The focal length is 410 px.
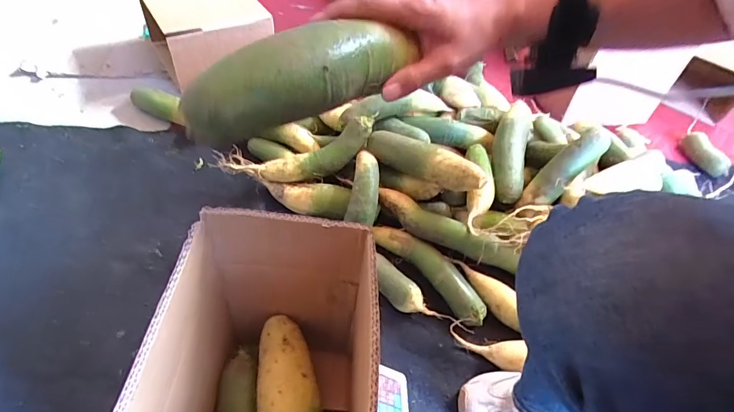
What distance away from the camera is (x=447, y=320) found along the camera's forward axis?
654 millimetres

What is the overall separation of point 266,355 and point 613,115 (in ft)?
3.23

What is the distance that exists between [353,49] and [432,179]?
44.2 centimetres

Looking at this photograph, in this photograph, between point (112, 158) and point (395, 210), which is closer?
point (395, 210)

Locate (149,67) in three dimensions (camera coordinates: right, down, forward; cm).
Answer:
(-58.3, -37.1, 110.2)

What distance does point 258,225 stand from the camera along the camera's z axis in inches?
13.21

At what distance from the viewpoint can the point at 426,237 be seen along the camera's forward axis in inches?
27.67

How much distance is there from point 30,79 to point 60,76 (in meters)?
0.07

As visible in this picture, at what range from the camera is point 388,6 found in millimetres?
313

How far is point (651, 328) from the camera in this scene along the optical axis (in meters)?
0.21

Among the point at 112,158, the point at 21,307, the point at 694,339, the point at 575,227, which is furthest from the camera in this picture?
the point at 112,158

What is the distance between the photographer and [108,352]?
601mm

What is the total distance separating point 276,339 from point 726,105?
1232 millimetres

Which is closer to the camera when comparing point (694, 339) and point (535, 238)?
point (694, 339)

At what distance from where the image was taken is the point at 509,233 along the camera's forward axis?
69.3cm

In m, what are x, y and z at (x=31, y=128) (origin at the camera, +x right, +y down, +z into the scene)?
(-0.735, -0.170, 0.900)

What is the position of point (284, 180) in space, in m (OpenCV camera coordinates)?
(-0.154, -0.048, 0.772)

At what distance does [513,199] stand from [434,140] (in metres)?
0.21

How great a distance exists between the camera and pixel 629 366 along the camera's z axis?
221 mm

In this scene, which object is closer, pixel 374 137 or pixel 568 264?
pixel 568 264

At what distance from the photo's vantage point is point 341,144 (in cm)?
76.1

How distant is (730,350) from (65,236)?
0.88 metres

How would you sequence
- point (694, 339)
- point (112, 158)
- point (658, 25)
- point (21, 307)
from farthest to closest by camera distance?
point (112, 158) > point (21, 307) > point (658, 25) > point (694, 339)
